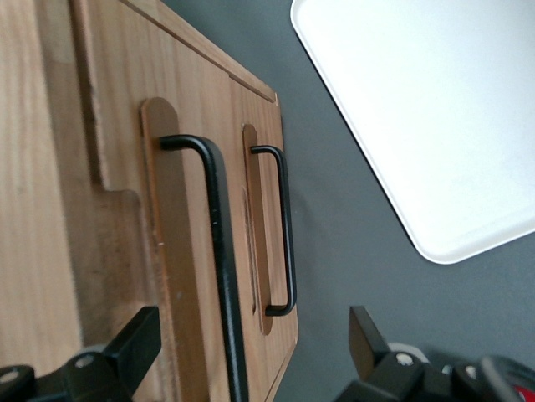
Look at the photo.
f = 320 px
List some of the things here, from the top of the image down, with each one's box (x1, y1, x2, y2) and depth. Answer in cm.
1. white plastic tray: [291, 0, 535, 264]; 37.6 cm
2. wooden cabinet: [0, 0, 298, 402]; 14.0 cm

